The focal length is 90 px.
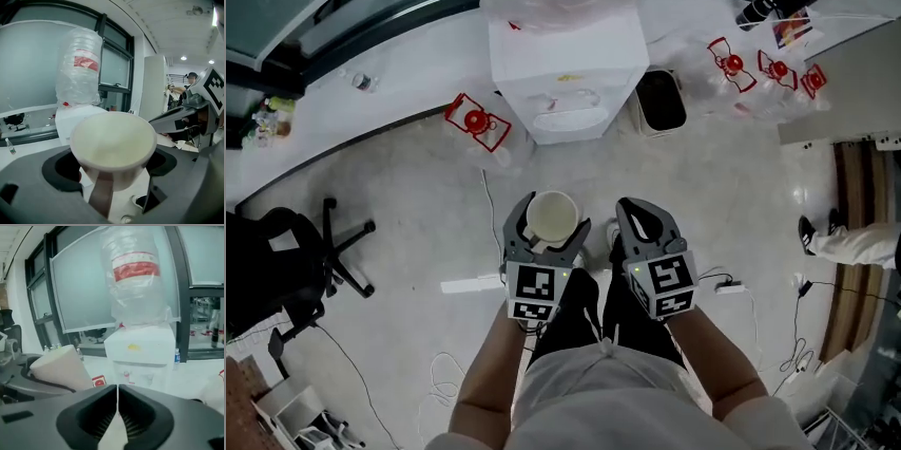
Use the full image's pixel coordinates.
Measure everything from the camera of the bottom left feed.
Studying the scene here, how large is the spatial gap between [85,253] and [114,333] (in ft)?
3.768

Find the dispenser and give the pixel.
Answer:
(140, 347)

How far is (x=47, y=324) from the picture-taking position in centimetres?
175.3

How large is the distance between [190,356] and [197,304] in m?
0.543

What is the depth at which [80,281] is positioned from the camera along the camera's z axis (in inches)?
42.02

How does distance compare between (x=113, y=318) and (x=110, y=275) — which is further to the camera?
(x=113, y=318)

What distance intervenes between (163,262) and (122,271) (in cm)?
70.5

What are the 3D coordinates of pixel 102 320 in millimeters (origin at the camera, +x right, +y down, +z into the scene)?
(-110, -215, 1128)

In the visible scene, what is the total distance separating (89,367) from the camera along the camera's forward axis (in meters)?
1.062

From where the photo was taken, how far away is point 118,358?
0.413 metres

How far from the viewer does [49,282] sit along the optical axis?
1.213 meters

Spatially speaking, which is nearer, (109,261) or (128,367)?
(109,261)

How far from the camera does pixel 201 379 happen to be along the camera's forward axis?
538 mm

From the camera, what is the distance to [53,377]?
109 mm

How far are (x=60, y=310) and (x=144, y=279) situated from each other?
1.449 m

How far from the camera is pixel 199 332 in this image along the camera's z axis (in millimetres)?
872

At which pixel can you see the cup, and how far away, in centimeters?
(60, 364), 11.6 centimeters

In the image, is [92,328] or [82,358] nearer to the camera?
[82,358]

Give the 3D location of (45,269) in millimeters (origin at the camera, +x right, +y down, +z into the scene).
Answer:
(-1051, -1073, 1134)
